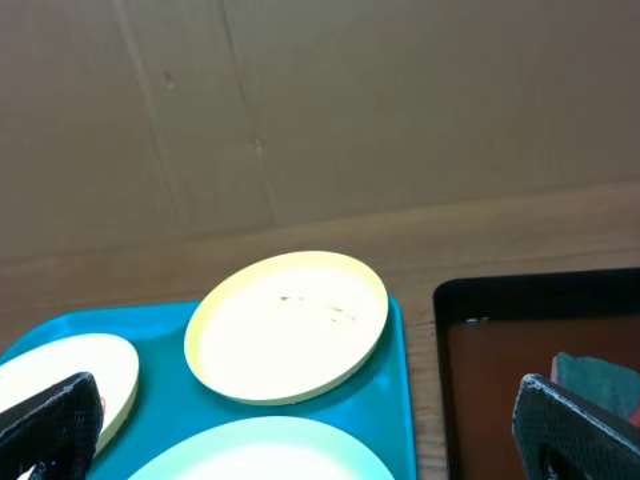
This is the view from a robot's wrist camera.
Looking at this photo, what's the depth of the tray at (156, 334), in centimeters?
About 45.1 cm.
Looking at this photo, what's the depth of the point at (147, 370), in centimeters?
About 40.2 cm.
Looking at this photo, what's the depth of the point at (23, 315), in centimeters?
About 55.1 cm.
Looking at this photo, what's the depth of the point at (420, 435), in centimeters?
About 29.3 cm.
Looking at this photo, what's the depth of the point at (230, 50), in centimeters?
About 55.3 cm.
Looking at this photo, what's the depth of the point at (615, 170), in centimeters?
About 56.7 cm.
